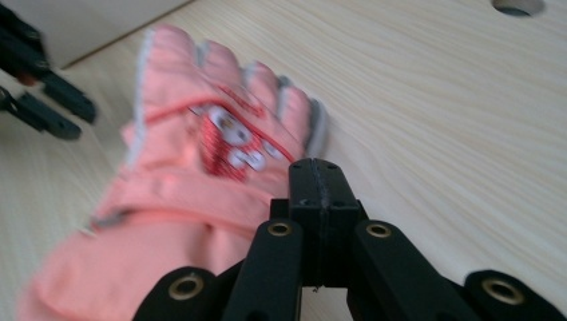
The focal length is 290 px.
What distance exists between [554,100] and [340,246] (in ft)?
0.868

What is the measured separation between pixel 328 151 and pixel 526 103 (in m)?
0.166

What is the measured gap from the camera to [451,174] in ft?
0.684

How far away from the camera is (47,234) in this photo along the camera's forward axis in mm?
217

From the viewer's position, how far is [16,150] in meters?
0.267

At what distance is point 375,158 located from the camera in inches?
8.77

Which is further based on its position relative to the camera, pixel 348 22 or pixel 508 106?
pixel 348 22

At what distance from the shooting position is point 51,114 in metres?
0.201

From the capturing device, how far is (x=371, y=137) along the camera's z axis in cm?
23.4

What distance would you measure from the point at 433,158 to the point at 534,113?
0.307ft

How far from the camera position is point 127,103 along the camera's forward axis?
28.4cm

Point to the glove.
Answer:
[215, 166]

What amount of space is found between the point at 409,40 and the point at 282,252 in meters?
0.297

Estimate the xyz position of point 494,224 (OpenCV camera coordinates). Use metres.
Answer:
(0.137, 0.041, 0.187)

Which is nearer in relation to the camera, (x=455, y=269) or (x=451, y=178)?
(x=455, y=269)

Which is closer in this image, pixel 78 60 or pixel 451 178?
pixel 451 178

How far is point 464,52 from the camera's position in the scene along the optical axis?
10.74 inches

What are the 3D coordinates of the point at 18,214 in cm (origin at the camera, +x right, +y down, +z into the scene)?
(-21.1, 4.3, 23.0)
